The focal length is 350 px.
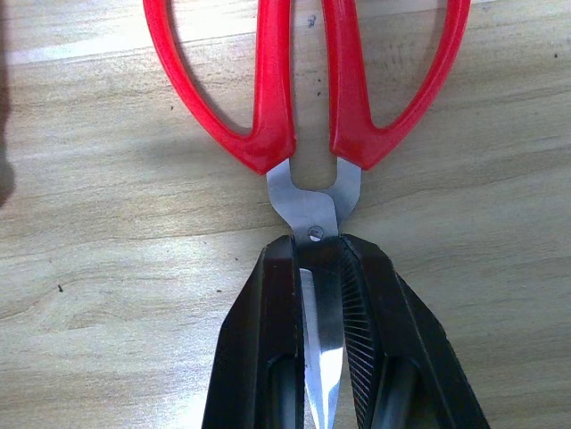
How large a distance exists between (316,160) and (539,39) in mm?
76

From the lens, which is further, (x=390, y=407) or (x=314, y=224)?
(x=314, y=224)

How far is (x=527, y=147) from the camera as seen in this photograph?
103mm

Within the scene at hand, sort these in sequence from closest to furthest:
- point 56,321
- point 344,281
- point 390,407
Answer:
1. point 390,407
2. point 344,281
3. point 56,321

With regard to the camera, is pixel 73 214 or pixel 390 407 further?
pixel 73 214

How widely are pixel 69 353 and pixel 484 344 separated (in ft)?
0.435

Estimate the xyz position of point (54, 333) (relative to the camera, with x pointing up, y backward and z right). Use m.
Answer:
(-0.036, -0.111, -0.072)

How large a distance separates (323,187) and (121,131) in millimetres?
62

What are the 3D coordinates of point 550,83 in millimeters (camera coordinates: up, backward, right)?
(41, -102, 80)

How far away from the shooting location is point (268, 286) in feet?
0.234

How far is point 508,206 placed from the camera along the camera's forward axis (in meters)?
0.105

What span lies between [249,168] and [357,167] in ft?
0.103

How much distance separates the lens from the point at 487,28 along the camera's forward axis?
0.101 metres

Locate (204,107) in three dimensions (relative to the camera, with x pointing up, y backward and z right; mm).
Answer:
(31, -96, -21)

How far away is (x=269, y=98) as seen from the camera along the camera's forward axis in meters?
0.098

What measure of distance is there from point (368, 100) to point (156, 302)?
0.292 feet

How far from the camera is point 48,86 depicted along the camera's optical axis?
0.103 metres

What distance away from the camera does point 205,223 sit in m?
0.105

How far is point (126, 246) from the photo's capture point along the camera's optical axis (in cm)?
10.9

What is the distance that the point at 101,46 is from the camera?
0.335ft

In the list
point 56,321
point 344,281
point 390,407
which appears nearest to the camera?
point 390,407

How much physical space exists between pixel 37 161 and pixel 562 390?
17.8cm

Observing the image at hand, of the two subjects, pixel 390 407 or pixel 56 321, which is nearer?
pixel 390 407
